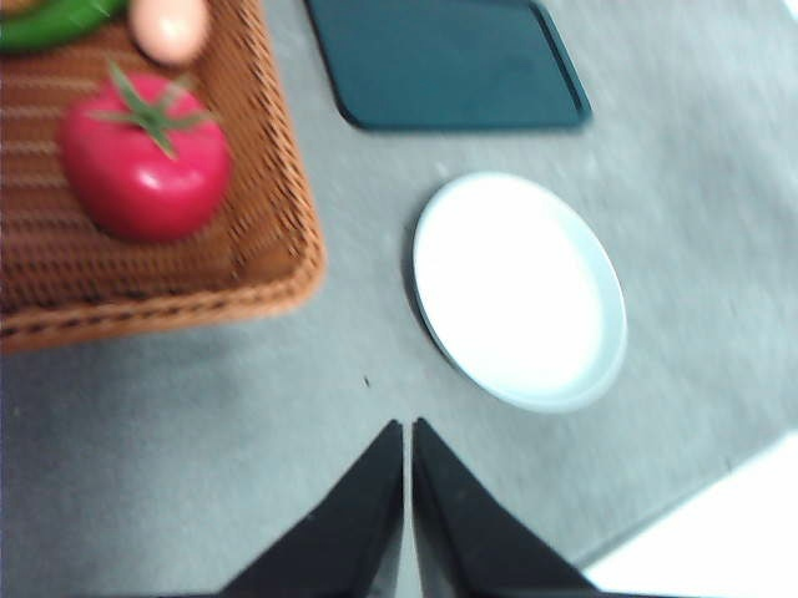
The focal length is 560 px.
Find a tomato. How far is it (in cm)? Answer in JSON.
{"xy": [144, 155], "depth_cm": 25.9}
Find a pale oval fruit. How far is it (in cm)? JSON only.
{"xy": [168, 25], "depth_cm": 33.7}
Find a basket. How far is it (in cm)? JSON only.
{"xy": [268, 249], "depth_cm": 31.7}
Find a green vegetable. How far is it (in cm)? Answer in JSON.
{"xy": [50, 19], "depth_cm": 31.6}
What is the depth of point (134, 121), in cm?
26.4
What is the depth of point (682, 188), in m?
0.589
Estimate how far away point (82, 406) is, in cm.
28.4
